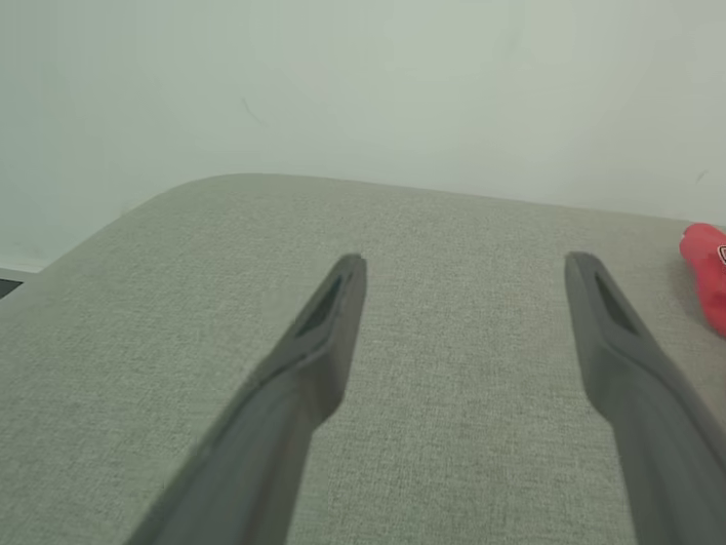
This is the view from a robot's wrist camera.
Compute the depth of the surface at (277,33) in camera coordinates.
61.6cm

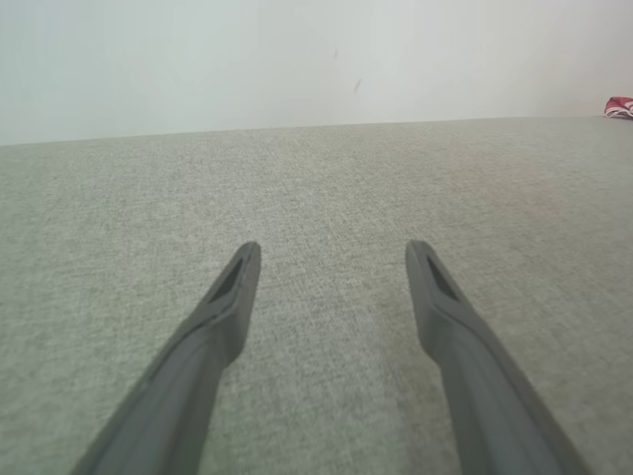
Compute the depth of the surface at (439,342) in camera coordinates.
8.0cm

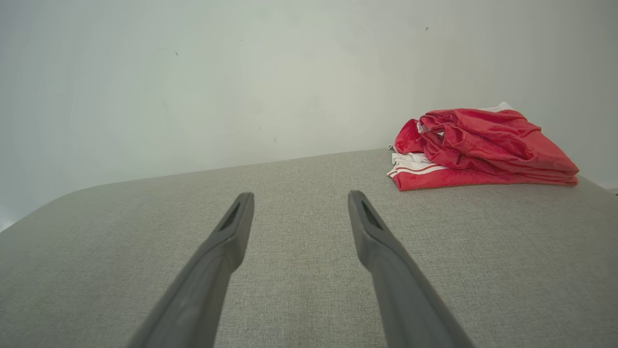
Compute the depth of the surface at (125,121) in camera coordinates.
64.7cm

